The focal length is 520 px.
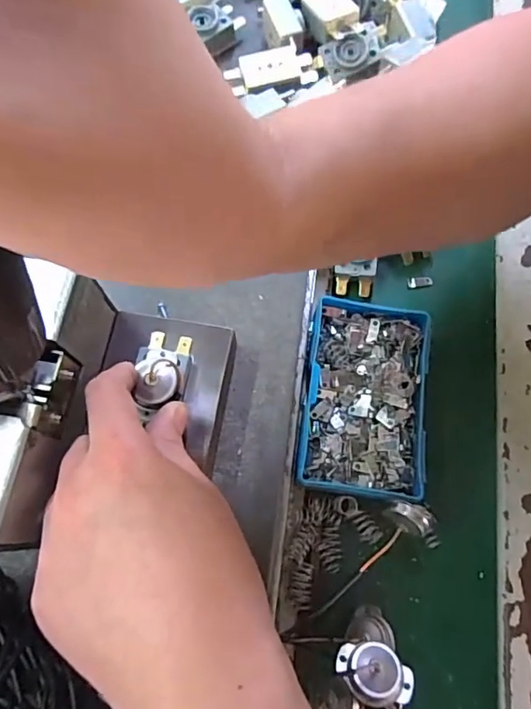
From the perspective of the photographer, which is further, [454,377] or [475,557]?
[454,377]

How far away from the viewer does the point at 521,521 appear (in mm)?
305

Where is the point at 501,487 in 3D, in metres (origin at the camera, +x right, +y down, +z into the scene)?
(0.141, 0.080, 0.313)

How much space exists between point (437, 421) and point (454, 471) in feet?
0.105

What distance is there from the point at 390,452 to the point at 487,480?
0.067 metres

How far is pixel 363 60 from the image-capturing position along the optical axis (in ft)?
1.143

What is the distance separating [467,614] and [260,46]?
0.405m

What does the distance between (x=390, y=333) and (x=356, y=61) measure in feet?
0.605

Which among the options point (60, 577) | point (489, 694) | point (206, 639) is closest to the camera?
point (206, 639)

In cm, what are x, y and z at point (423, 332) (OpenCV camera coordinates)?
(9.7, -1.4, 32.2)

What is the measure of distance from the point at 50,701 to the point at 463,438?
259 mm

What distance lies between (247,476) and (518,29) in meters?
0.241

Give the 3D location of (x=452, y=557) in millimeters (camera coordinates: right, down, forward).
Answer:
(109, 118, 304)

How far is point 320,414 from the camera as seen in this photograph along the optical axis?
31.6 cm

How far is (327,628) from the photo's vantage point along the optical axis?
11.31 inches

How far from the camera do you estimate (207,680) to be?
0.154 meters

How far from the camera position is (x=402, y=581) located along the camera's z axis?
0.982ft

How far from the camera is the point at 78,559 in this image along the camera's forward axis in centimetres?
18.3

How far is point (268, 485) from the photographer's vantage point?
0.943 feet

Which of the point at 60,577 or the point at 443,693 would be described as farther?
the point at 443,693

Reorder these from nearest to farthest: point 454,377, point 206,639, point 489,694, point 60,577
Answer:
point 206,639 → point 60,577 → point 489,694 → point 454,377

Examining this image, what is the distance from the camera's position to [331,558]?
11.55 inches

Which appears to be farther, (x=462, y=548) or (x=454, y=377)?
(x=454, y=377)
